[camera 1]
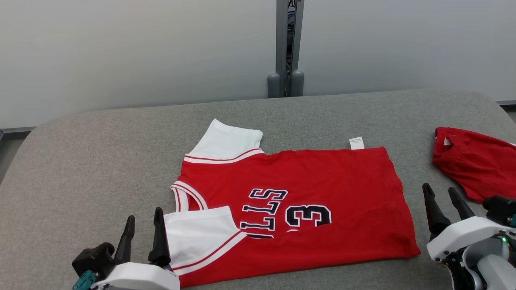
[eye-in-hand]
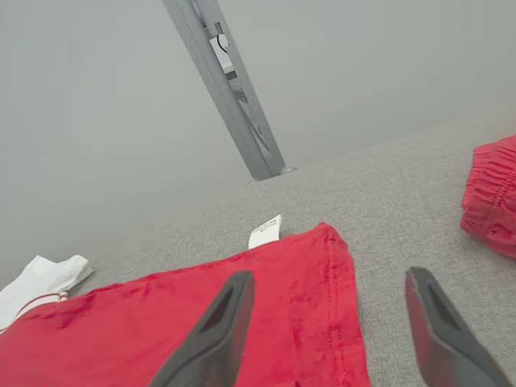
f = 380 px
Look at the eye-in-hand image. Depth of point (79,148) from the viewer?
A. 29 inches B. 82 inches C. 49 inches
A.
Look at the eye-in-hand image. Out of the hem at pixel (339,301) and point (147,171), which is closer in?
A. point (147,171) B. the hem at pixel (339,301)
B.
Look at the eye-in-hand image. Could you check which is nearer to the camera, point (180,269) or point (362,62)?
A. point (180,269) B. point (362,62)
A.
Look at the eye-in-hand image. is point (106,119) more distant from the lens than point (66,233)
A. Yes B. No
B.
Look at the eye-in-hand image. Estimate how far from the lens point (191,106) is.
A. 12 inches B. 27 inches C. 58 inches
B.
